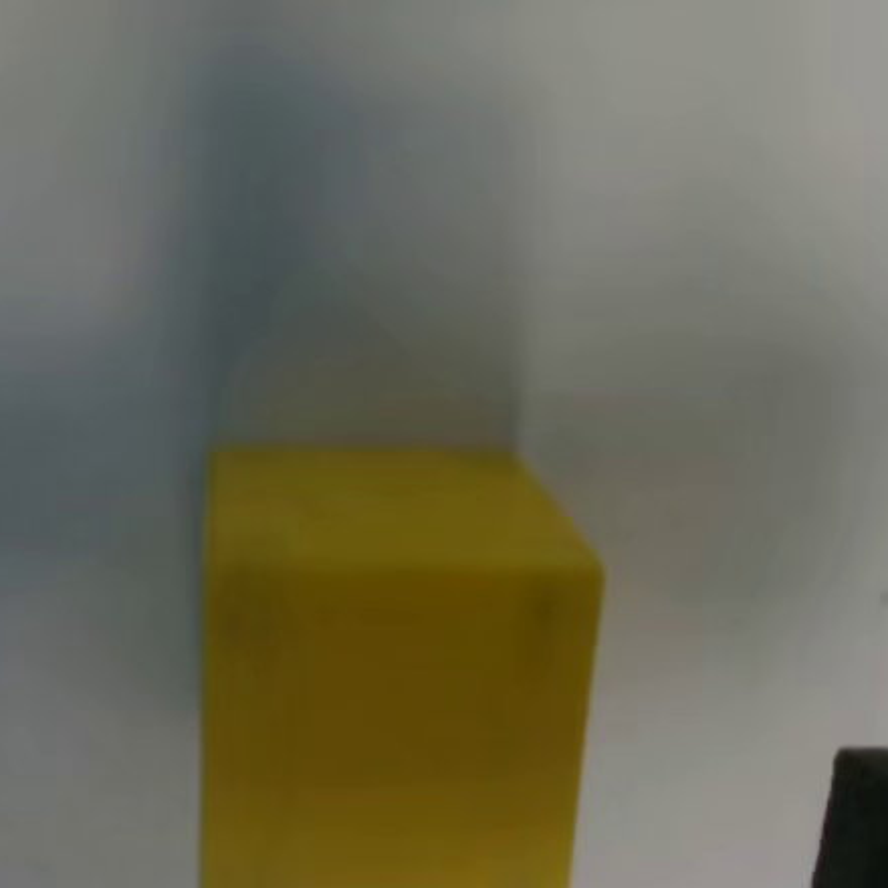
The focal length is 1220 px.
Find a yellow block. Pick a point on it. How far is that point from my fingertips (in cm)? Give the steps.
Where the fingertips would meet: at (359, 790), depth ~ 12.4 cm
Yellow block: at (406, 596), depth ~ 12.9 cm
Ahead = object depth - fingertip depth = 12.9 - 12.4 = 0.5 cm
Right of the fingertips ~ 0.5 cm
Down from the fingertips ~ -1.9 cm
Distance = sqrt(ahead**2 + right**2 + down**2) = sqrt(0.5**2 + 0.5**2 + (-1.9)**2) = 2.0 cm
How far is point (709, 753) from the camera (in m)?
0.185
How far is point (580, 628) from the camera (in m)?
0.131
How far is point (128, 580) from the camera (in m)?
0.170
